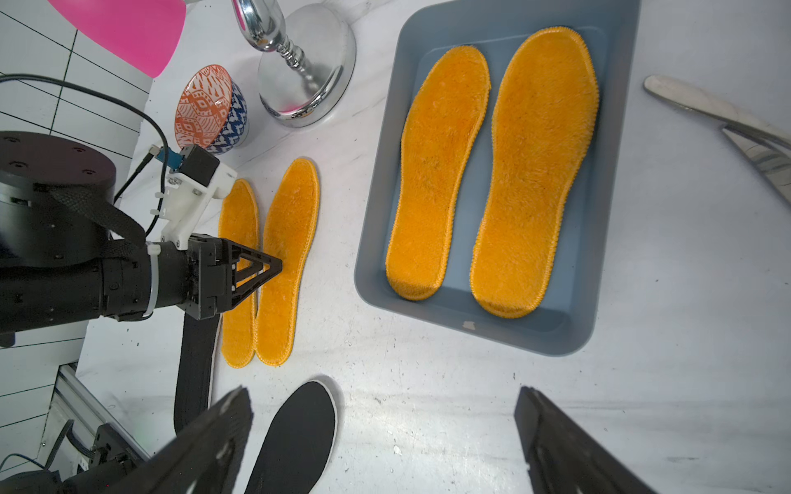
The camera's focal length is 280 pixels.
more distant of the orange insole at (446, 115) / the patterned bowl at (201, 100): patterned bowl
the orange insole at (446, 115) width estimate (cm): 6.4
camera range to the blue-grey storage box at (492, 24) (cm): 25.8
